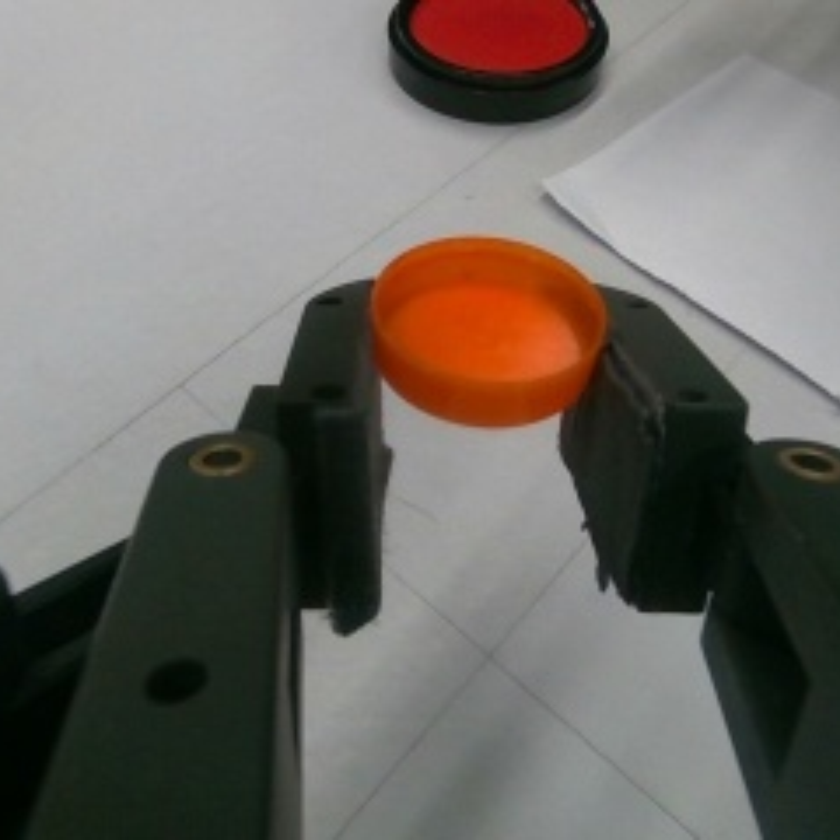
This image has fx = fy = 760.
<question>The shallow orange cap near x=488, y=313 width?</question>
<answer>3.1 cm</answer>
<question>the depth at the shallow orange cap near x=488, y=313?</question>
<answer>10.6 cm</answer>
